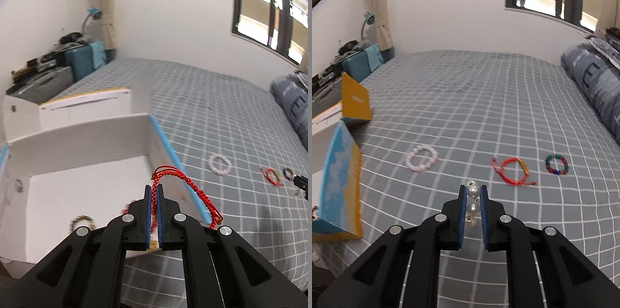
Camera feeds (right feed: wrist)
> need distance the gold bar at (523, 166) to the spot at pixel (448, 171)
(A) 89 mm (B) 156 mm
B
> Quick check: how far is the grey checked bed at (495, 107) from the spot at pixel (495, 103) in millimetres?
25 mm
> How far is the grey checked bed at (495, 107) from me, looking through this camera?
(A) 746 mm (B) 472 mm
B
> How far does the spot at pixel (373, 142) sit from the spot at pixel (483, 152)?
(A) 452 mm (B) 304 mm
B
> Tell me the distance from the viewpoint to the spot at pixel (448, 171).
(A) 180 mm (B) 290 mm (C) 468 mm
B
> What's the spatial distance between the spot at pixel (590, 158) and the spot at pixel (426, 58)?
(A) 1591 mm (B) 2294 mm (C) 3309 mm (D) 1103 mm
D
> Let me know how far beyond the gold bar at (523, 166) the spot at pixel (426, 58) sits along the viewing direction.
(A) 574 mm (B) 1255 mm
A
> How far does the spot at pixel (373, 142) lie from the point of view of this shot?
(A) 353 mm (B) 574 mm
A
